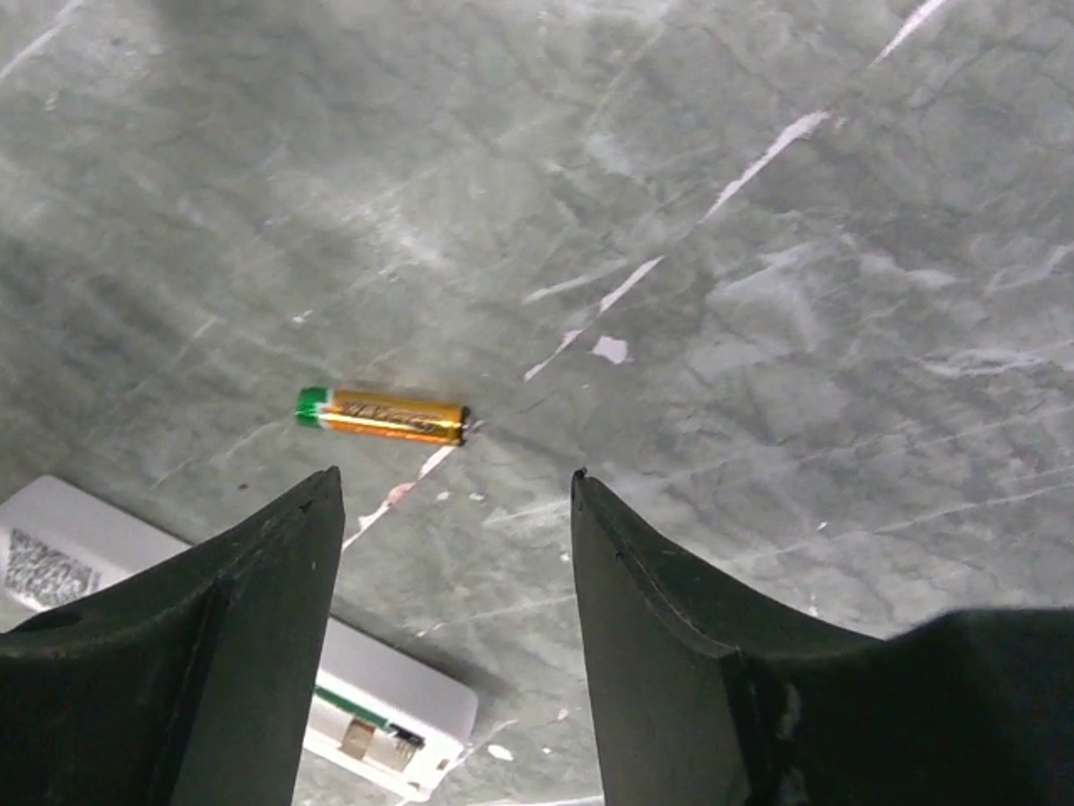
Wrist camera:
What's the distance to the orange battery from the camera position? The orange battery sits about 17.9cm away.
